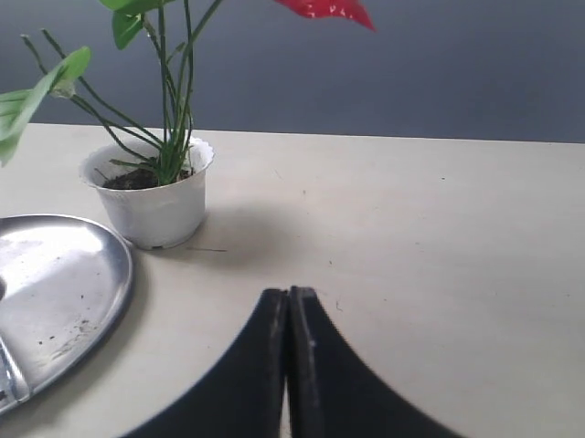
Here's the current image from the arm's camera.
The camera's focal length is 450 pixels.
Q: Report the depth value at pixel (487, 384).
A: 32 centimeters, roughly.
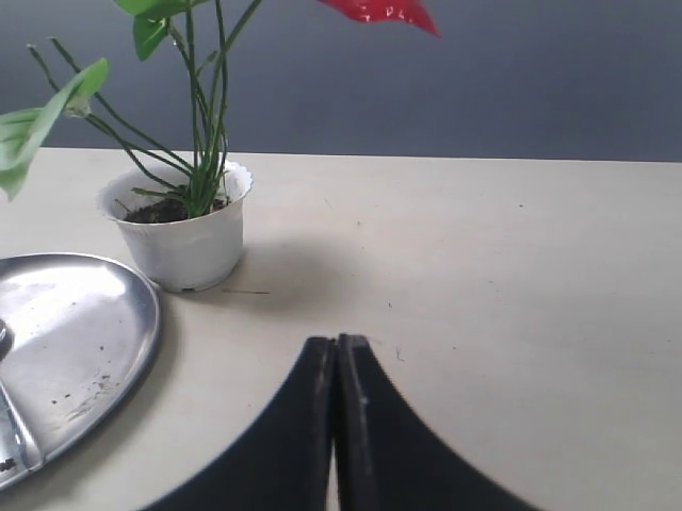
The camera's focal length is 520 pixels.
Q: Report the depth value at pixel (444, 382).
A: 36 centimeters, roughly.
